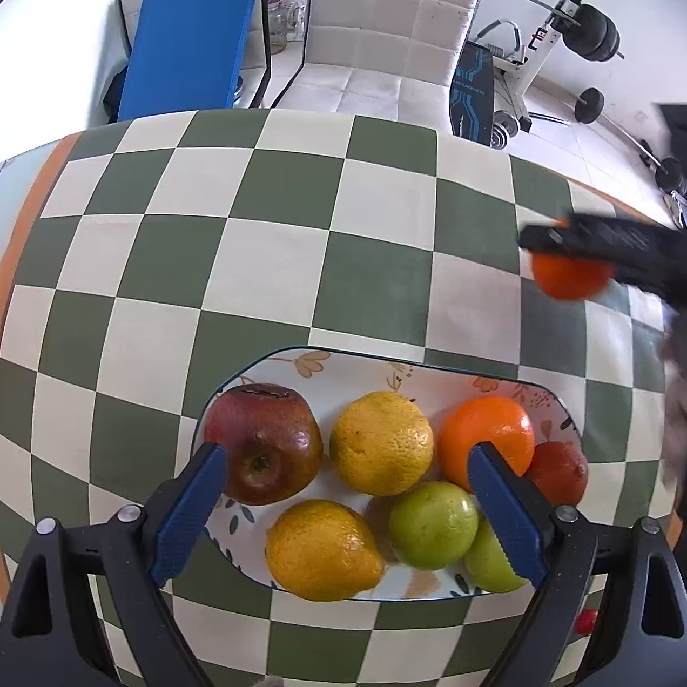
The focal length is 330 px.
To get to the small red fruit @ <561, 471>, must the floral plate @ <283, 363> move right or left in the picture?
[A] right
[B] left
[A]
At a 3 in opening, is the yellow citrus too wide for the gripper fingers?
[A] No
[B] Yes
[A]
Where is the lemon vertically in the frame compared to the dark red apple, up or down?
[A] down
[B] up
[A]
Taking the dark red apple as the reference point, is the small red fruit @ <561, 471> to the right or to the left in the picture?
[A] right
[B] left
[A]
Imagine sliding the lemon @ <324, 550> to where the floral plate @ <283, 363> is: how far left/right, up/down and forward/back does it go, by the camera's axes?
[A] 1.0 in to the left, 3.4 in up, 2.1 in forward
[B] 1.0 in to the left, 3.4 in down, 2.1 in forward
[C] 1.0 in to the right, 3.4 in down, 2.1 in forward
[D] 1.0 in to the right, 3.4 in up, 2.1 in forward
[A]
